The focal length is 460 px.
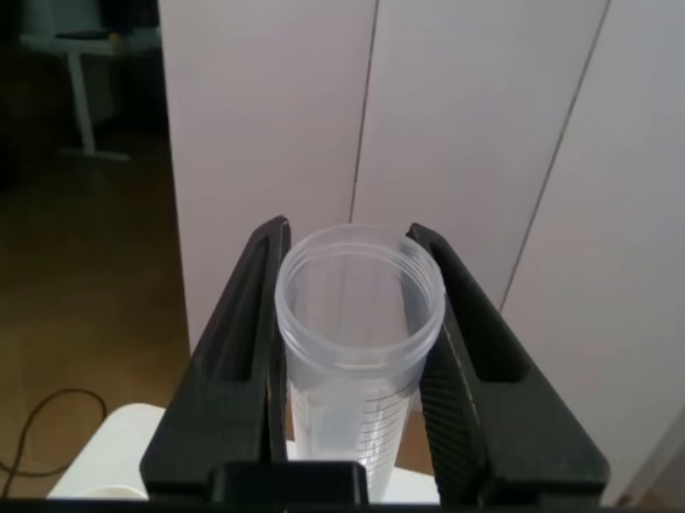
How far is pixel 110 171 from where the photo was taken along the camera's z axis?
109.49 inches

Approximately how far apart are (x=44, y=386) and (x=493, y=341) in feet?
5.415

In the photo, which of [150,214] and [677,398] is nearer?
[677,398]

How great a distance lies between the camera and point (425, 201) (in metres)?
1.054

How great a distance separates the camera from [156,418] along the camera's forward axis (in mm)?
449

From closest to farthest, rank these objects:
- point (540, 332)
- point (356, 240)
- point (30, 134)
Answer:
point (356, 240) < point (540, 332) < point (30, 134)

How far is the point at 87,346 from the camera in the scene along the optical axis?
1.533 metres

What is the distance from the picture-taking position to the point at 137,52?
9.826 ft

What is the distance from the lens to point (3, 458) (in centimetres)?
115.6

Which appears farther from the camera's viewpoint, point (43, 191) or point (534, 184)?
point (43, 191)

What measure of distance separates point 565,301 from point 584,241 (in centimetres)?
14.5

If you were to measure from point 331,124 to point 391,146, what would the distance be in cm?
13.5

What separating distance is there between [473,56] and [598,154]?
0.988ft

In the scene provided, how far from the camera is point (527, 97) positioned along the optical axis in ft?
3.034

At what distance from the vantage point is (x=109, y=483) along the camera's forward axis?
1.264ft

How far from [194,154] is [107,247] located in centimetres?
139.1

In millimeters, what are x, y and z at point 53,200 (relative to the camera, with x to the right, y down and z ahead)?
(-1607, -314, 2419)

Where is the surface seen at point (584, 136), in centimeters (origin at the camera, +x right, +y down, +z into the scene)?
(45.9, -23.1, 92.0)

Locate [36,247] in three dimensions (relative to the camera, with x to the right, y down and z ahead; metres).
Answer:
(-1.433, -0.043, 2.029)

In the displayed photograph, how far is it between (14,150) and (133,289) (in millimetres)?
1696

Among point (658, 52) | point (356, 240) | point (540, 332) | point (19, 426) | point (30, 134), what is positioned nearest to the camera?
point (356, 240)

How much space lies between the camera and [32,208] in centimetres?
232.3

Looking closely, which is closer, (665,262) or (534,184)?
(665,262)
